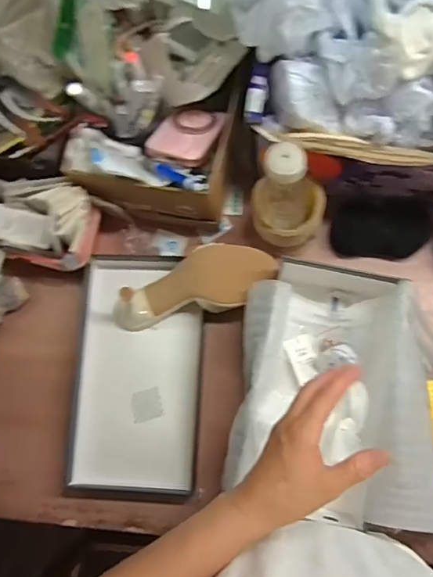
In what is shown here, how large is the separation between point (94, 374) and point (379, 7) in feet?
1.774

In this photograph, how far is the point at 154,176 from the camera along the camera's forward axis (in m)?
0.620

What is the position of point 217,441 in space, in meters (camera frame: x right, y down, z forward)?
(0.002, 0.205, 0.620)

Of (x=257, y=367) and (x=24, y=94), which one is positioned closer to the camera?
(x=257, y=367)

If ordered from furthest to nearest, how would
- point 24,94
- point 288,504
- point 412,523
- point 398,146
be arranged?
point 24,94, point 398,146, point 412,523, point 288,504

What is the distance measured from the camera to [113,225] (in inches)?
28.44

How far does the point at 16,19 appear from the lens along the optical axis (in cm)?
64.4

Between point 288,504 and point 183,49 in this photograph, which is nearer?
point 288,504

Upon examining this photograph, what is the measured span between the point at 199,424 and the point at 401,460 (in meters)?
0.261

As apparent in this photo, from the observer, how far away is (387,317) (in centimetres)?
55.9

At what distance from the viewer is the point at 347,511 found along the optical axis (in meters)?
0.576

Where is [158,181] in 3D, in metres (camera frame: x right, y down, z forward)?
(-0.067, -0.123, 0.617)

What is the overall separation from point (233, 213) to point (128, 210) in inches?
5.64

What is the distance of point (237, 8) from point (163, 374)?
17.34 inches

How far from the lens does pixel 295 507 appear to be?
0.359 metres

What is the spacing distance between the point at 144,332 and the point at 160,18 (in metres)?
0.435

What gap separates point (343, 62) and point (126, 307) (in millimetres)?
382

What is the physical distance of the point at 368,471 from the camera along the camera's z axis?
1.177 feet

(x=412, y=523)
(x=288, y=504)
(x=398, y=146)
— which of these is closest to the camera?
(x=288, y=504)

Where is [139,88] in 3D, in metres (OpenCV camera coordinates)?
(-0.083, -0.219, 0.592)

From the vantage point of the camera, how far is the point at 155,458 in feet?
2.024

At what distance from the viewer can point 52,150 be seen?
2.076 ft

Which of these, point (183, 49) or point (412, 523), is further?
point (183, 49)
